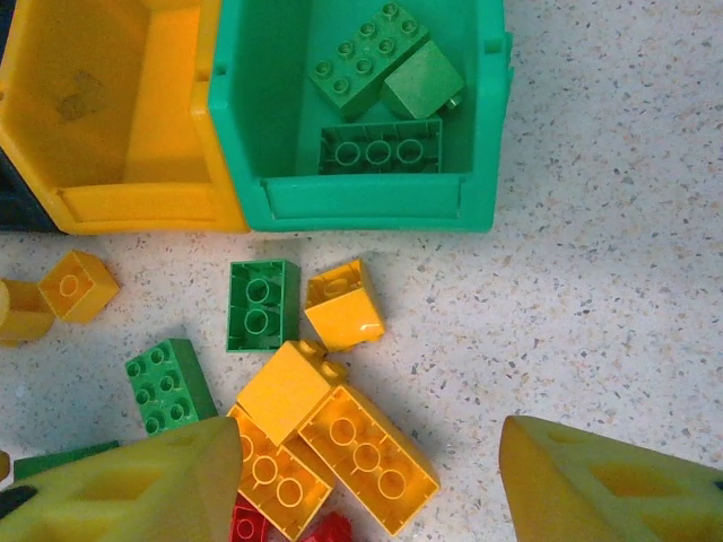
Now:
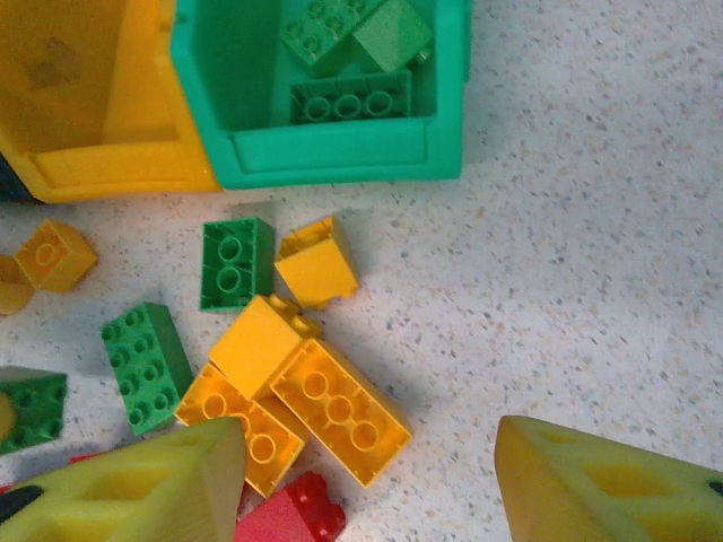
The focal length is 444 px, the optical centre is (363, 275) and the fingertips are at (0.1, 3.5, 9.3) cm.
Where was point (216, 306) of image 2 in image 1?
[243, 348]
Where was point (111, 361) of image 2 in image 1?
[136, 397]
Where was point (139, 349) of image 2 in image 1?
[165, 387]
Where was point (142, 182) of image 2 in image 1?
[170, 220]
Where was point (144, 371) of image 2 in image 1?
[170, 409]
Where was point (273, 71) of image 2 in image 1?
[300, 109]
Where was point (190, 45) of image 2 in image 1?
[228, 97]
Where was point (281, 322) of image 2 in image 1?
[310, 369]
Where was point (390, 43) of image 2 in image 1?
[421, 90]
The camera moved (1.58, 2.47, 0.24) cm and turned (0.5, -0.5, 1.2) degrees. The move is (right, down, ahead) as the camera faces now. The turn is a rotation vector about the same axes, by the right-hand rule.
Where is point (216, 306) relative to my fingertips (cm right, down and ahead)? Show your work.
Match in image 1: (243, 348)
Lens distortion: small
With the camera's turn undone = (243, 348) rotated by (-0.5, 0.5, -1.2) degrees = (249, 354)
Disparity in y = 354 - 306 = 48 px
Pixels from centre = 354 - 275 = 79 px
Depth = (focal length × move down - pixels from centre × move ahead) / disparity = (444 × 2.47 - 79 × 0.24) / 48 = (1096.68 - 18.96) / 48 = 1077.72 / 48 = 22.5 cm
Right of the camera = (x - centre x) × depth / focal length = (216 - 363) × 22.5 / 444 = -7.4 cm
Down from the camera = (y - centre y) × depth / focal length = (306 - 275) × 22.5 / 444 = 1.6 cm
From the fingertips = (right, down, depth) - fingertips = (-7.4, 1.6, 22.5) - (0.1, 3.5, 9.3) = (-7.5, -1.9, 13.2) cm
Would closing now pinch that exact spot? no
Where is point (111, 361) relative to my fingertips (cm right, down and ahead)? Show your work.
Match in image 1: (136, 397)
Lens distortion: small
With the camera's turn undone = (136, 397) rotated by (-0.5, 0.5, -1.2) degrees = (143, 405)
Disparity in y = 405 - 361 = 44 px
Pixels from centre = 405 - 275 = 130 px
Depth = (focal length × move down - pixels from centre × move ahead) / disparity = (444 × 2.47 - 130 × 0.24) / 44 = (1096.68 - 31.2) / 44 = 1065.48 / 44 = 24.2 cm
Right of the camera ≈ -13.9 cm
Down from the camera ≈ 4.8 cm
From the fingertips = (right, down, depth) - fingertips = (-13.9, 4.8, 24.2) - (0.1, 3.5, 9.3) = (-14.0, 1.3, 14.9) cm
Would closing now pinch that exact spot? no
